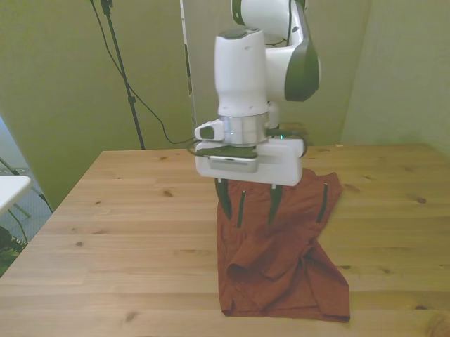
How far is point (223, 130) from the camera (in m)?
0.467
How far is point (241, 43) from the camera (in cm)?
40.9
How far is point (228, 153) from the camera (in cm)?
50.9
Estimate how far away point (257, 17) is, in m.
0.614
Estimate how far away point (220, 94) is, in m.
0.452
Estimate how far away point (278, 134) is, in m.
0.467
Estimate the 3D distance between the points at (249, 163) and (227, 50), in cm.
19.0
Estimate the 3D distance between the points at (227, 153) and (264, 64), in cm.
16.4
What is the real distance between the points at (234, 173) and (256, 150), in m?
0.065
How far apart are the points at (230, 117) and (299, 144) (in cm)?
12.3
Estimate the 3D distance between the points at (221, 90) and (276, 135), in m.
0.119
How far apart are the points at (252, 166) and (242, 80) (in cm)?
15.0
